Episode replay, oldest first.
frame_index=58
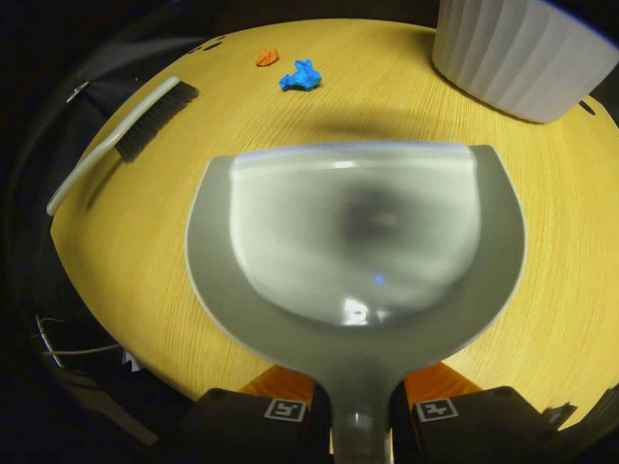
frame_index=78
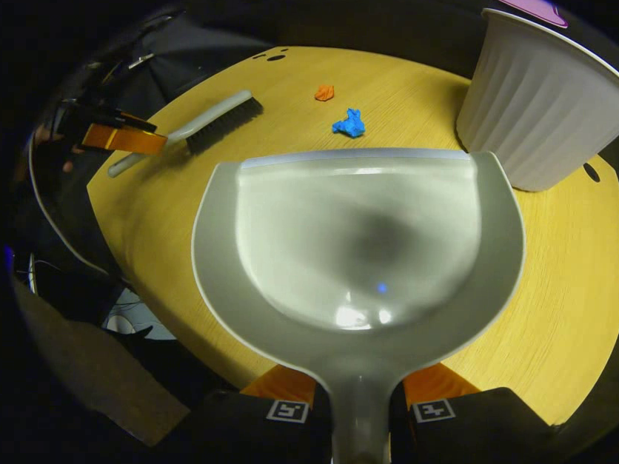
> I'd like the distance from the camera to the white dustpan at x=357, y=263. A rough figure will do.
15 centimetres
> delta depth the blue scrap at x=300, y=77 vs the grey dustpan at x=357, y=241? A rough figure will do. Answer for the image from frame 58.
5 centimetres
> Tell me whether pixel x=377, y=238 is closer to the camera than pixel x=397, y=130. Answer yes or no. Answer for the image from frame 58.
yes
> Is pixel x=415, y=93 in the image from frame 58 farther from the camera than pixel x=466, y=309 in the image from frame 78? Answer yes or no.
yes
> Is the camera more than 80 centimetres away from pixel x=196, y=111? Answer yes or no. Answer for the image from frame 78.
no
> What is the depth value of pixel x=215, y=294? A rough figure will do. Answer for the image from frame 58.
13 centimetres
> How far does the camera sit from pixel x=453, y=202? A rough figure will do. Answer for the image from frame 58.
14 centimetres
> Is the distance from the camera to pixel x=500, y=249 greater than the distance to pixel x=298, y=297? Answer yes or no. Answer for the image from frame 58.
no
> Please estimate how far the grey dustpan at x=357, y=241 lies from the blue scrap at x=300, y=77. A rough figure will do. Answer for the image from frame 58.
21 centimetres
